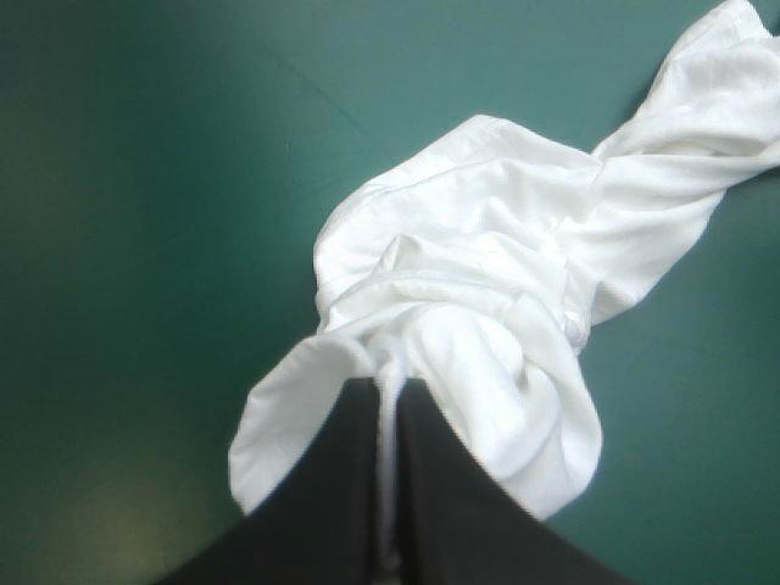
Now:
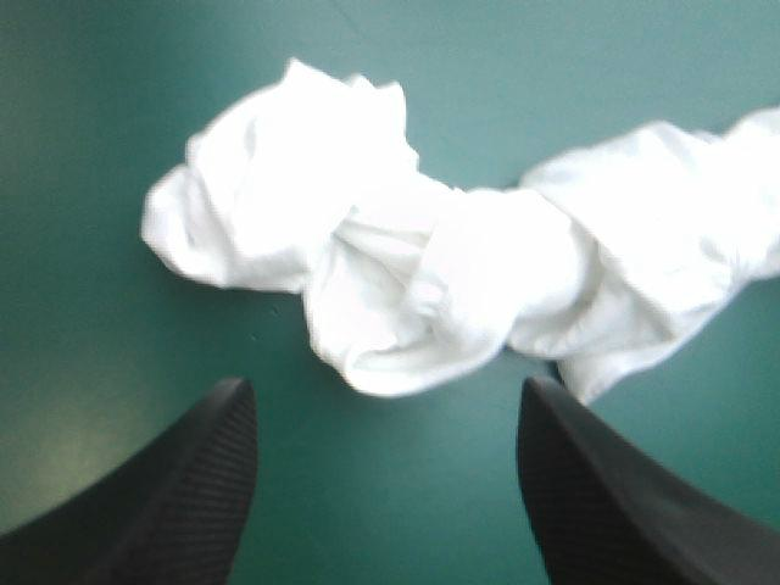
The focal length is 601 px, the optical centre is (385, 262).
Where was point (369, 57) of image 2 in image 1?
[372, 157]
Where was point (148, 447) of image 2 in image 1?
on the gripper
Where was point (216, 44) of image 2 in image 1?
[248, 156]
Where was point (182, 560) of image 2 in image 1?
on the gripper
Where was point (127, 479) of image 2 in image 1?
on the gripper
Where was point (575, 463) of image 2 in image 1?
on the gripper
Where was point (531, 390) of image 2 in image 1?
on the gripper
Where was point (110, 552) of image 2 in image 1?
on the gripper
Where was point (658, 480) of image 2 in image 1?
on the gripper
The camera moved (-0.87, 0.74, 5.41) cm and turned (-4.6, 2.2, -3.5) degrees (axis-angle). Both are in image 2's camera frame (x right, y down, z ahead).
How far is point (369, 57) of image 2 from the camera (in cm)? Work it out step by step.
Same point in image 1: (372, 157)
Lens distortion: small
Without the rotation = (372, 157) rotated by (4.6, -2.2, 3.5) degrees = (357, 105)
Disparity in y = 105 - 57 = 48 px
Pixels from centre = 105 - 262 = -157 px
Depth = (focal length * move down - pixels from centre * move ahead) / disparity = (601 * 0.74 - (-157) * 5.41) / 48 = (444.74 - (-849.37)) / 48 = 1294.11 / 48 = 27.0 cm
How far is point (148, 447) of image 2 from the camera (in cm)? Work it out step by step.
Same point in image 1: it moves with the camera, so can't triangulate
Depth by eye ≈ 8.9 cm
